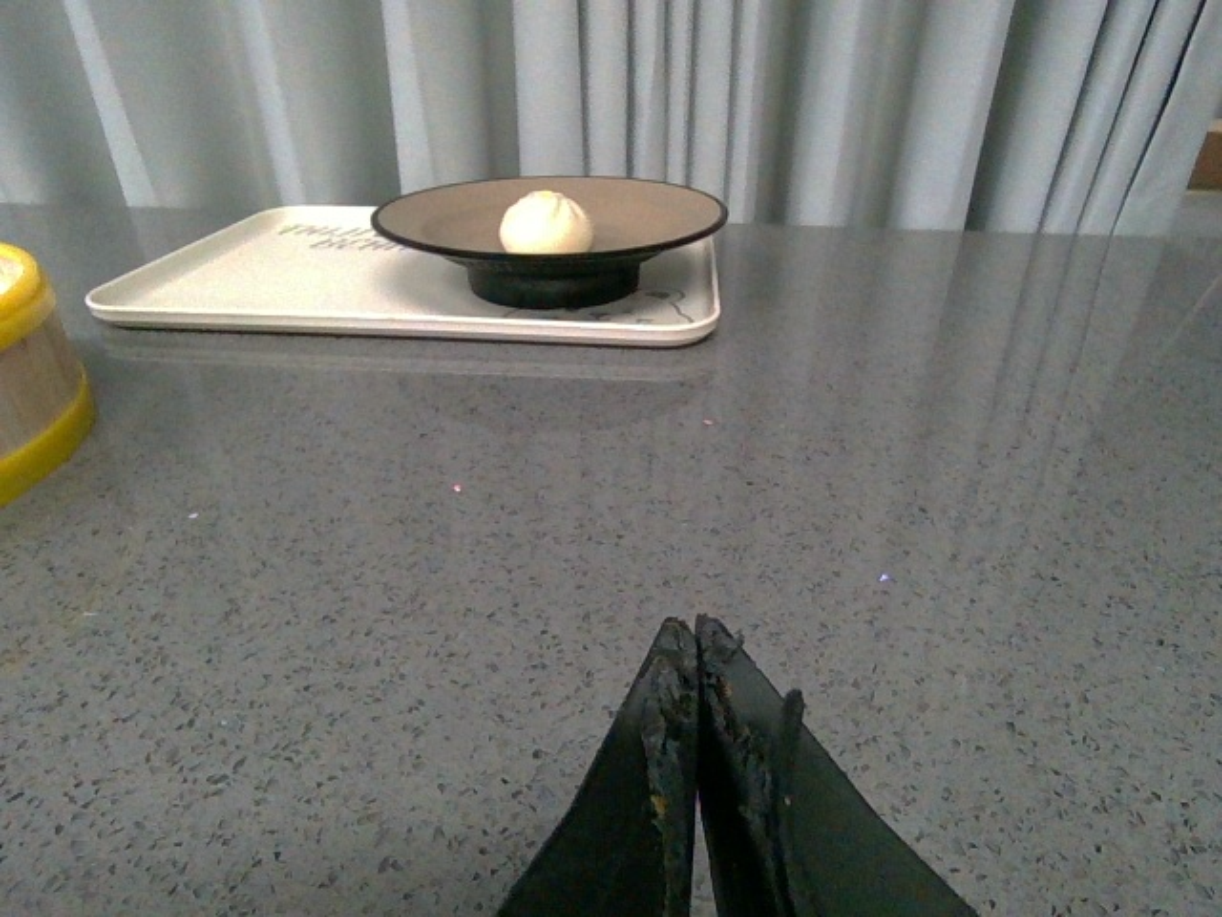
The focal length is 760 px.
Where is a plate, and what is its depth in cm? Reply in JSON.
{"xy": [642, 218], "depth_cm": 53.8}
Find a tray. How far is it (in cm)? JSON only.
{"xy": [291, 268], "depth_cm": 53.9}
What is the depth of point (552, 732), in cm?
19.6
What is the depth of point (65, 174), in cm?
73.2
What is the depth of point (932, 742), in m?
0.19
